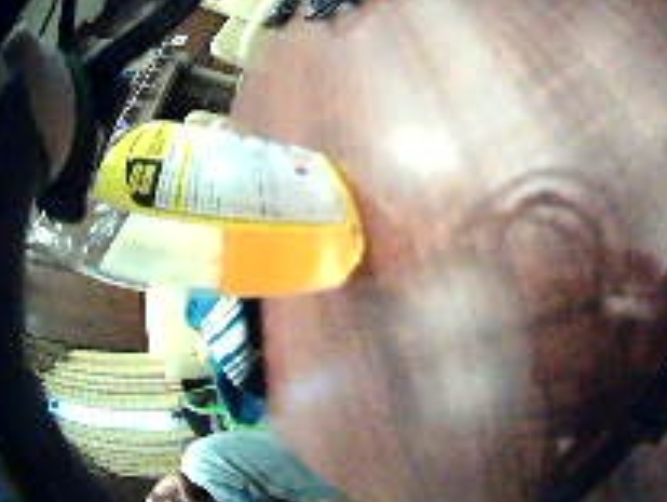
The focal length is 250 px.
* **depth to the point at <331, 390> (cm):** 13.4
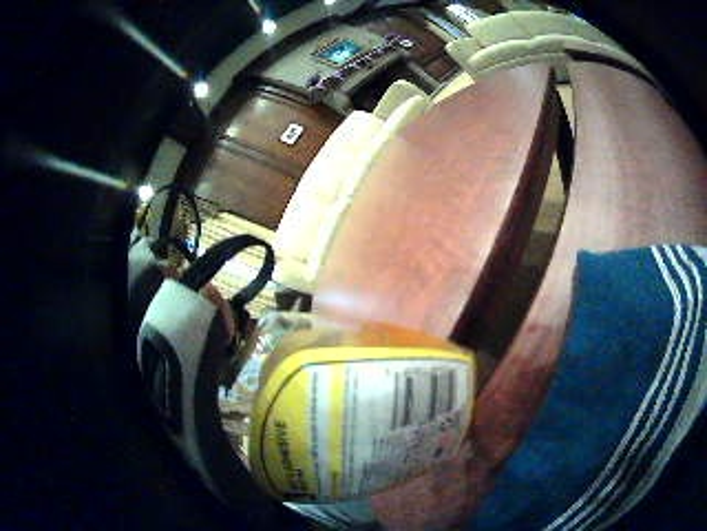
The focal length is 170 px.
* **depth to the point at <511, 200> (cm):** 9.4
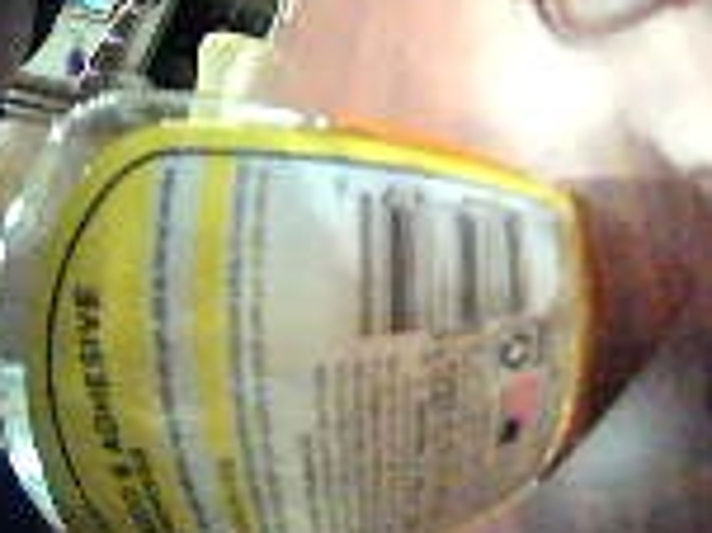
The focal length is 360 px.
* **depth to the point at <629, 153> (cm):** 6.4
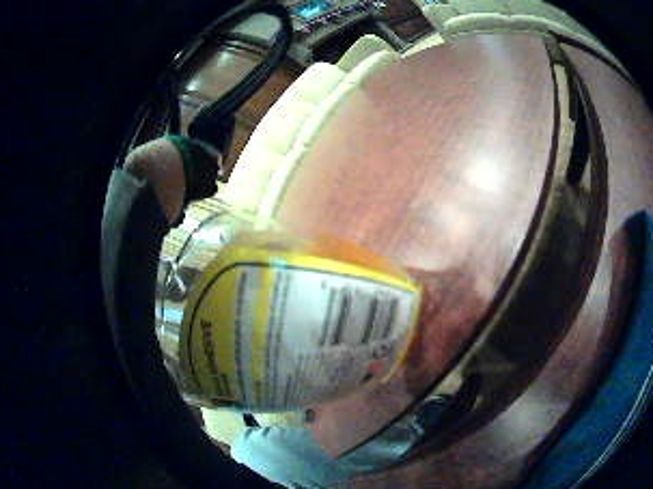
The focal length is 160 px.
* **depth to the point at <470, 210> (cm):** 6.4
